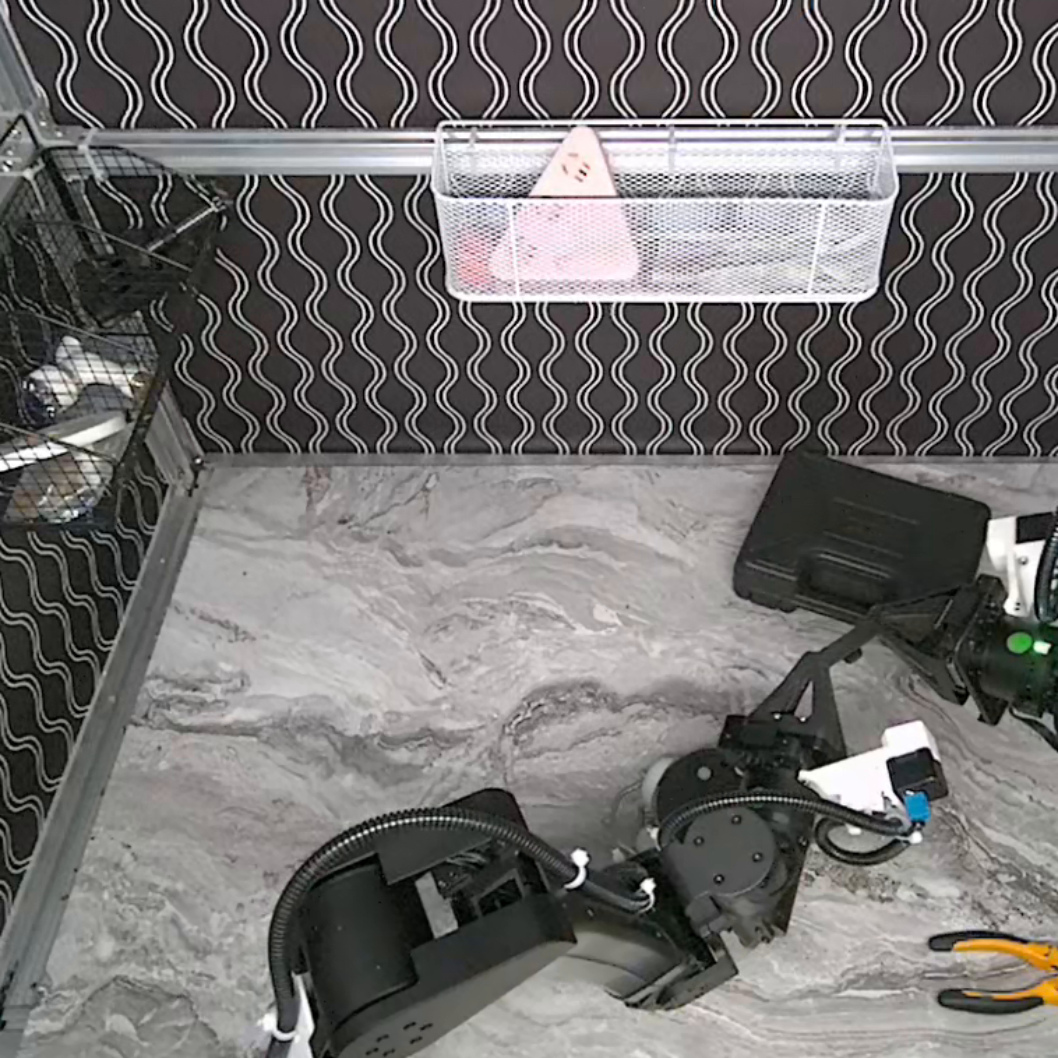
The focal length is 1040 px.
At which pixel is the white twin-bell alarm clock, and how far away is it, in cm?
(727, 860), 63.5 cm
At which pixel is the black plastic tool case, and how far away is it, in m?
(828, 538), 1.090 m
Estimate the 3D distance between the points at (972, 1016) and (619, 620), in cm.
49.0
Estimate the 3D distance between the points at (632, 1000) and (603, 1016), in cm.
19.7
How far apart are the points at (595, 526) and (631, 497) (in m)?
0.06
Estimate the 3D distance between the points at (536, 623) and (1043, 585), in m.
0.57
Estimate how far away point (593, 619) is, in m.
1.09
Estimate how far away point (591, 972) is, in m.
0.61
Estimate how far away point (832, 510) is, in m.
1.11
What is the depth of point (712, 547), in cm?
115.4
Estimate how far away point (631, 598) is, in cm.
111.0
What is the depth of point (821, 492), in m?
1.13
